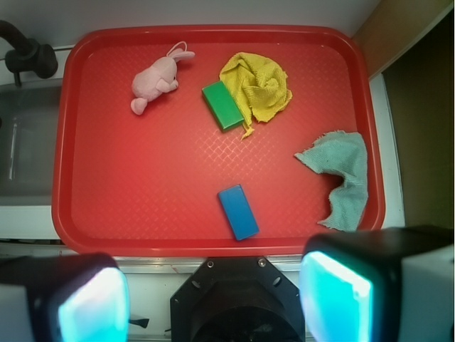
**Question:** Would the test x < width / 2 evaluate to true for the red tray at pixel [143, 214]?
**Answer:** Yes

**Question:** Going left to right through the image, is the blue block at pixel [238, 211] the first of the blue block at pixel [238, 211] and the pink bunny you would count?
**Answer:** No

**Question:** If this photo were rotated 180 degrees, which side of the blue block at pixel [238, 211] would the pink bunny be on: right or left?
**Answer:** Right

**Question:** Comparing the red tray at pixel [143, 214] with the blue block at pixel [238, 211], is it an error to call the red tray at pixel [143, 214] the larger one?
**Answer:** No

